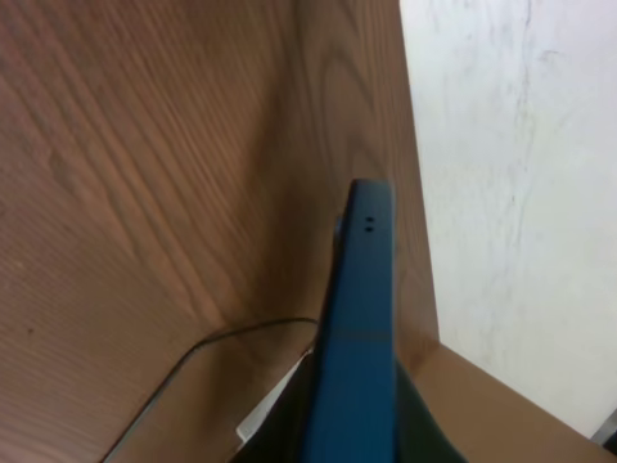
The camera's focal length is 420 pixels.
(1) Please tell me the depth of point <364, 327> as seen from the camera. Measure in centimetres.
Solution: ~8.2 cm
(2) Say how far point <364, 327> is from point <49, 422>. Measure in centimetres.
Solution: ~38.9 cm
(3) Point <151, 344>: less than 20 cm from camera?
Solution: No
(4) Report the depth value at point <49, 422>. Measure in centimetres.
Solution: ~36.7 cm
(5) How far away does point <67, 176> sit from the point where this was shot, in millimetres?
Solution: ~293 mm
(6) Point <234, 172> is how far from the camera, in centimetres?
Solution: ~38.0 cm
